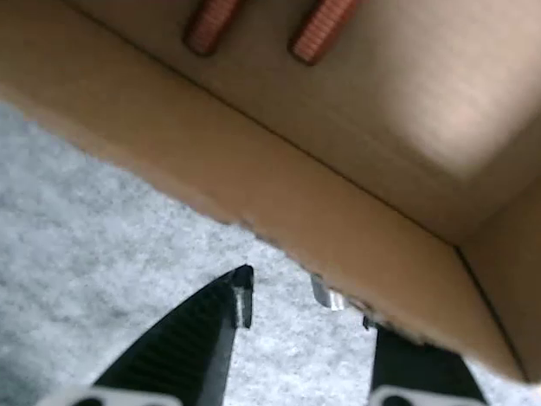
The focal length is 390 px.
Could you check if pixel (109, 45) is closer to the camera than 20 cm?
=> Yes.
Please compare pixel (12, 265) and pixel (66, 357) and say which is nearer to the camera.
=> Pixel (12, 265).
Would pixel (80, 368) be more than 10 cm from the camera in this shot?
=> Yes.
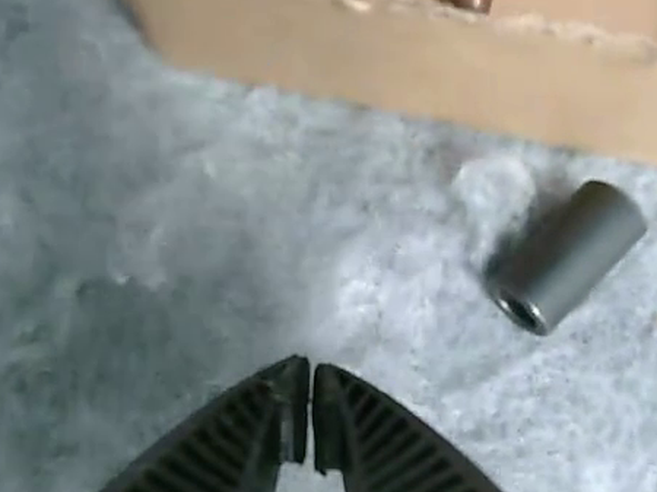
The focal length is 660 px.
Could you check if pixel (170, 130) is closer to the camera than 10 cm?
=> No.
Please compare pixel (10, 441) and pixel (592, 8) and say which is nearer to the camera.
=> Pixel (10, 441).
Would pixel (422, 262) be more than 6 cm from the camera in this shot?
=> Yes.
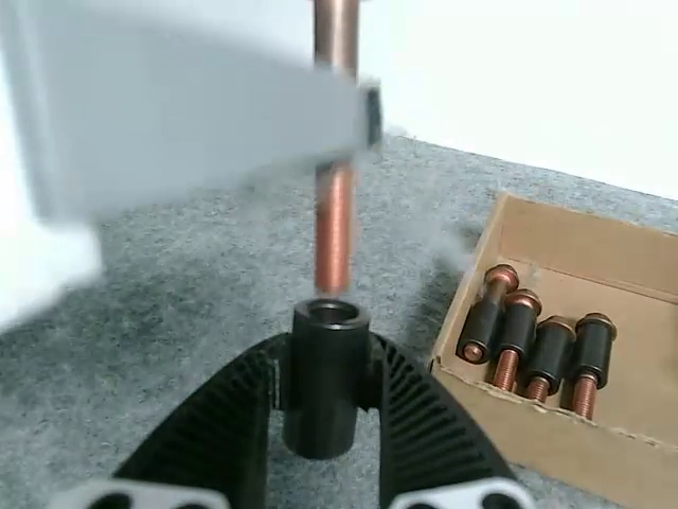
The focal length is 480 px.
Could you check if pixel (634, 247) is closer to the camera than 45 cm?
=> Yes.
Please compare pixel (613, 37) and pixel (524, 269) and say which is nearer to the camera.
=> Pixel (524, 269).
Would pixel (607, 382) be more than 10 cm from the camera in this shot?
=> Yes.
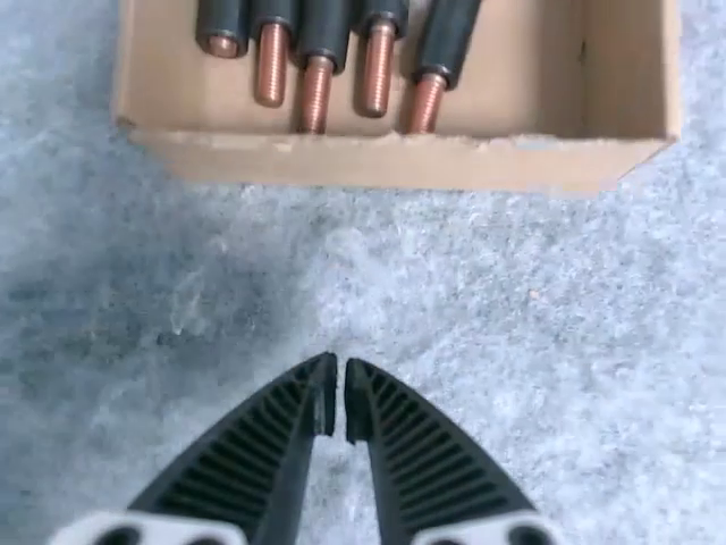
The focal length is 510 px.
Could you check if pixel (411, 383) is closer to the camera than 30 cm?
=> Yes.
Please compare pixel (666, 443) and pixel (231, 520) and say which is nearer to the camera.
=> Pixel (231, 520).
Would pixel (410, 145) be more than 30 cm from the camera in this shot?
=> No.
